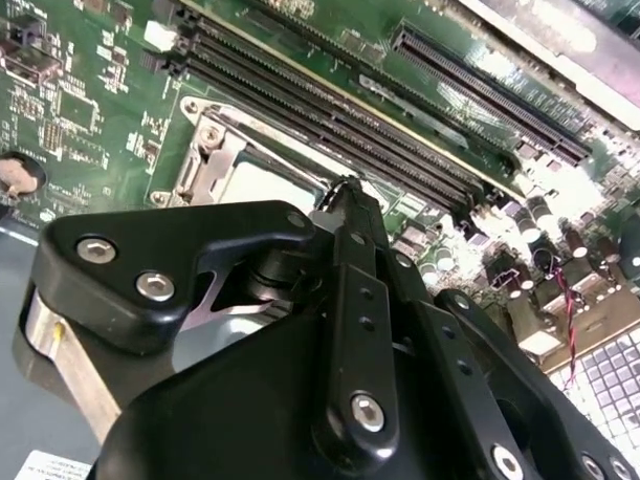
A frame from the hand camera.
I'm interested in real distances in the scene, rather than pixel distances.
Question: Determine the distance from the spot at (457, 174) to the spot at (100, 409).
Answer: 16.1 cm

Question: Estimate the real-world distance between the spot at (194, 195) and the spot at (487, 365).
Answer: 14.9 cm

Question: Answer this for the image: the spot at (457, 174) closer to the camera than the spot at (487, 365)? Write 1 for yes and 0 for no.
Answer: 0

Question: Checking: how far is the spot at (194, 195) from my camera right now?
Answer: 19.9 cm

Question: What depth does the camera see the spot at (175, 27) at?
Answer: 14.4 cm

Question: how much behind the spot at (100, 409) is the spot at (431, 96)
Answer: 9.4 cm

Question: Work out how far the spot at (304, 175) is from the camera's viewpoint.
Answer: 18.8 cm

